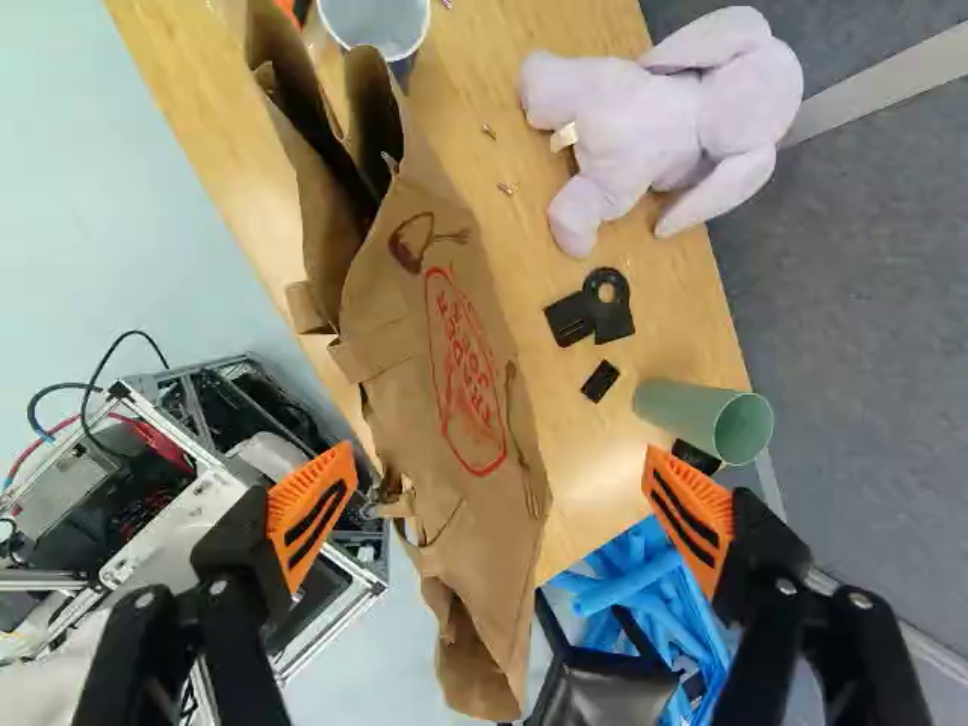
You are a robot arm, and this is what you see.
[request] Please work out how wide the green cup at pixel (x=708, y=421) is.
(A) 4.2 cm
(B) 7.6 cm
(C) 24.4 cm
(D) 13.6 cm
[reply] B
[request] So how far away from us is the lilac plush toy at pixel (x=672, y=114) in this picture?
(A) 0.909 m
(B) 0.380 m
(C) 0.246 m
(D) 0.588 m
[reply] B
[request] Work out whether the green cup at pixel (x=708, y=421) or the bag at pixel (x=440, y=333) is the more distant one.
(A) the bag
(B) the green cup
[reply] B
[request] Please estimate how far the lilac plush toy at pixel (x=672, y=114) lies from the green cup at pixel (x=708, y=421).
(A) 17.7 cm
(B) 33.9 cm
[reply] B
